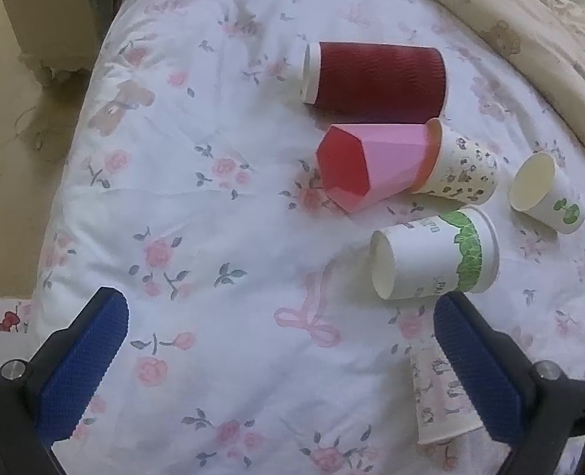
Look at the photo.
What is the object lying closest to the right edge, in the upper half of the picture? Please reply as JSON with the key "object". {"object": "white cup"}
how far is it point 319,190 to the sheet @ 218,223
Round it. 9 centimeters
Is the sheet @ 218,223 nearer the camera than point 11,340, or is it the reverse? The sheet @ 218,223
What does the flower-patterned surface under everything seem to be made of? Fabric
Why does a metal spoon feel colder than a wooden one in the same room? Metal conducts heat away from your hand faster than wood does.
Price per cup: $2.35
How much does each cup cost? $2.35
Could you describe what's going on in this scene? Several cup-like objects lie on their sides on a rumpled, flower-patterned cloth, mostly toward the right. They include a dark red one, a pink one and some white ones with printed designs. Two dark gripper fingers reach in from the bottom corners.
